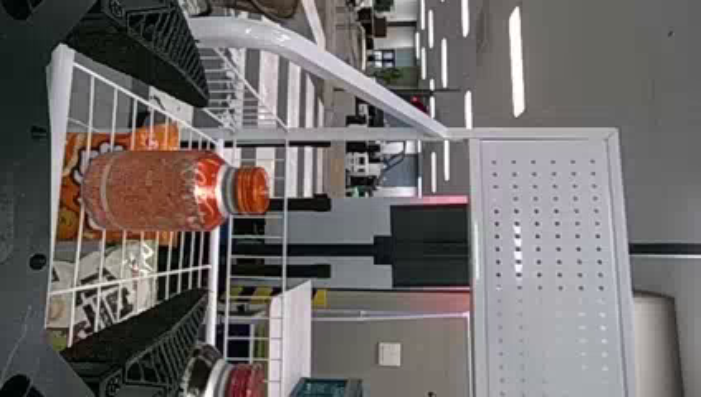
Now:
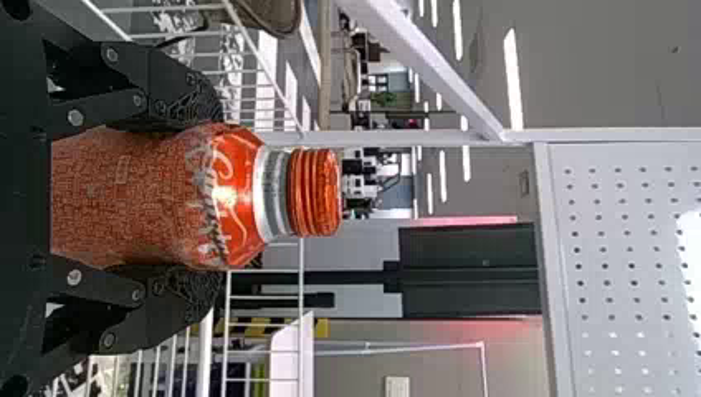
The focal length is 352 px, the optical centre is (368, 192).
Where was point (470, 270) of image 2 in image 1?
[454, 245]
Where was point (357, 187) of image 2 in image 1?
[361, 165]
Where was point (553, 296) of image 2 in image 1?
[475, 259]
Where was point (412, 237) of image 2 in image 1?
[402, 214]
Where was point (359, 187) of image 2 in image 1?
[363, 165]
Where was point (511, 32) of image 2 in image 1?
[516, 10]
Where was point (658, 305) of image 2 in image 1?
[555, 265]
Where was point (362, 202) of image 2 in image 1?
[366, 180]
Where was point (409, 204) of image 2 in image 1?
[413, 182]
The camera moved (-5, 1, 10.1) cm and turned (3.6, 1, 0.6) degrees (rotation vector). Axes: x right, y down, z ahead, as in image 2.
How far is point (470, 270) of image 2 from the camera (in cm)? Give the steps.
In image 1: (454, 245)
Lens distortion: small
With the camera's turn undone = (454, 245) rotated by (-3.6, -1, -0.6) degrees = (449, 267)
Shift in x = 449 − 470 = -21 px
Pixels from centre = 449 − 368 = 81 px
Depth = (focal length × move right − pixels from centre × move ahead) ÷ shift = (352 × (-5) − 81 × 10.1) ÷ (-21) = (-1760 − 818.1) ÷ (-21) = -2578.1 ÷ (-21) = 122.8 cm
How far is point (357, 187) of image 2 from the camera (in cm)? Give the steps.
In image 1: (361, 165)
Lens distortion: small
With the camera's turn undone = (361, 165) rotated by (-3.6, -1, -0.6) degrees = (355, 187)
Shift in x = 355 − 357 = -2 px, too small to triangulate
Depth by eye ≈ 780.8 cm
